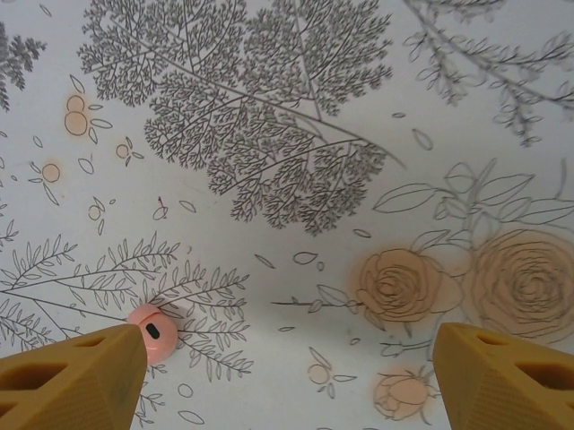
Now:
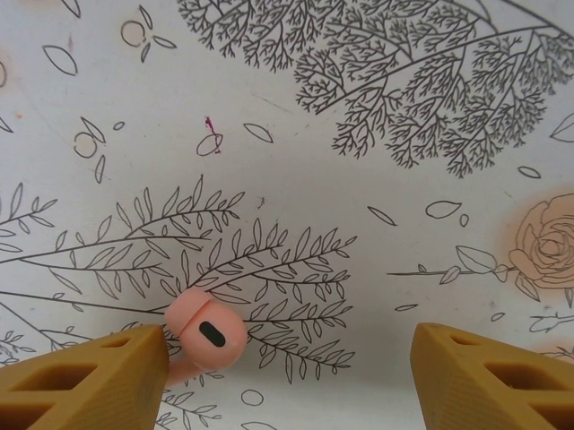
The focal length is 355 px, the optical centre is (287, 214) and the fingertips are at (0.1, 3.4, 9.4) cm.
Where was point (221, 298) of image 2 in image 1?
[166, 313]
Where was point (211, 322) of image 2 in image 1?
[154, 324]
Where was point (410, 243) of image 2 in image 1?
[285, 281]
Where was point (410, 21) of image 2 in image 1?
[272, 139]
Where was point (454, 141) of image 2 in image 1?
[307, 211]
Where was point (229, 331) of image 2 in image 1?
[164, 333]
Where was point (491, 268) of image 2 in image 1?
[344, 302]
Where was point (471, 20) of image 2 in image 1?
[310, 137]
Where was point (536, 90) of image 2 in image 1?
[358, 179]
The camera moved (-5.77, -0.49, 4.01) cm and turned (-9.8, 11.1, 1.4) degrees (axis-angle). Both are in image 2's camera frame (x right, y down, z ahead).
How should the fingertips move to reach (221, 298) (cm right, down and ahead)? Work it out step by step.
Same point in image 1: (166, 313)
Lens distortion: small
Corrected for the turn = (166, 313) rotated by (9.8, -11.1, -1.4) degrees = (90, 260)
Parallax in x = 90 − 221 = -131 px
Pixels from centre = 90 − 287 = -197 px
Depth = (focal length × move right − pixels from centre × move ahead) / parallax = (355 × (-5.77) − (-197) × 4.01) / (-131) = (-2048.35 − (-789.97)) / (-131) = -1258.38 / (-131) = 9.6 cm
Right of the camera = (x − centre x) × depth / focal length = (221 − 287) × 9.6 / 355 = -1.8 cm
Down from the camera = (y − centre y) × depth / focal length = (298 − 214) × 9.6 / 355 = 2.3 cm
Offset = (right, down, depth) − fingertips = (-1.8, 2.3, 9.6) − (0.1, 3.4, 9.4) = (-1.9, -1.1, 0.2) cm
Is that point where the fingertips would close? maybe
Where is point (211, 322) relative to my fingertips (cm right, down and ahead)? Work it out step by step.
Same point in image 1: (154, 324)
Lens distortion: small
Corrected for the turn = (154, 324) rotated by (9.8, -11.1, -1.4) degrees = (78, 272)
Parallax in x = 78 − 211 = -133 px
Pixels from centre = 78 − 287 = -209 px
Depth = (focal length × move right − pixels from centre × move ahead) / parallax = (355 × (-5.77) − (-209) × 4.01) / (-133) = (-2048.35 − (-838.09)) / (-133) = -1210.26 / (-133) = 9.1 cm
Right of the camera = (x − centre x) × depth / focal length = (211 − 287) × 9.1 / 355 = -1.9 cm
Down from the camera = (y − centre y) × depth / focal length = (322 − 214) × 9.1 / 355 = 2.8 cm
Offset = (right, down, depth) − fingertips = (-1.9, 2.8, 9.1) − (0.1, 3.4, 9.4) = (-2.0, -0.6, -0.3) cm
Is that point where the fingertips would close? maybe
